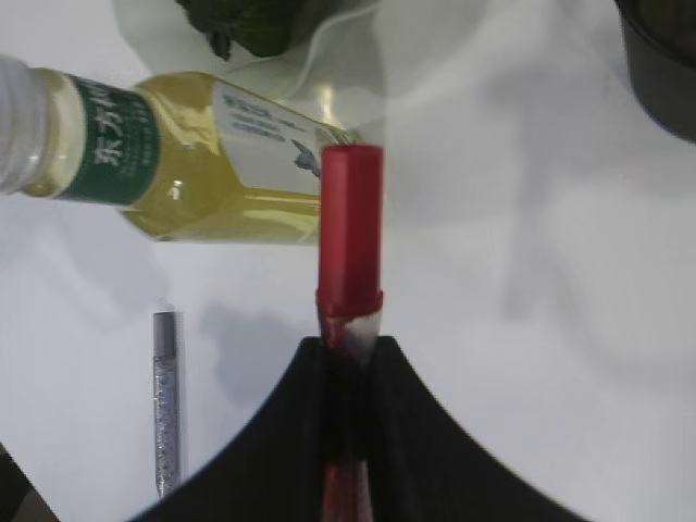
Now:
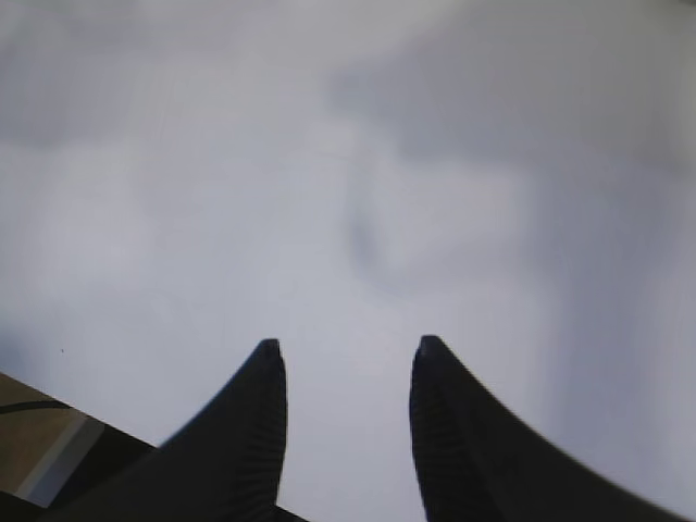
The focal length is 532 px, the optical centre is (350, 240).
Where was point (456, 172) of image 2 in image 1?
out of view
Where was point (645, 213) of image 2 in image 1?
out of view
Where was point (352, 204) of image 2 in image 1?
out of view
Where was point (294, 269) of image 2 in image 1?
out of view
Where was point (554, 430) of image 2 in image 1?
out of view
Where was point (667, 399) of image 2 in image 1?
out of view
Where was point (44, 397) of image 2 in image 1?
out of view
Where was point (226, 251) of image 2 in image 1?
out of view
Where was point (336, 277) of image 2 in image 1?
out of view
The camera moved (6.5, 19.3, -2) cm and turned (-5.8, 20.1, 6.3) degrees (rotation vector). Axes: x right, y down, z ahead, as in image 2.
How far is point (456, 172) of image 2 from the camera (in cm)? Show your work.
In image 1: out of view, so can't triangulate
Depth by eye ≈ 28.8 cm
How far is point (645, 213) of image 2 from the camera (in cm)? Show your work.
In image 1: out of view, so can't triangulate
Depth by eye ≈ 27.3 cm
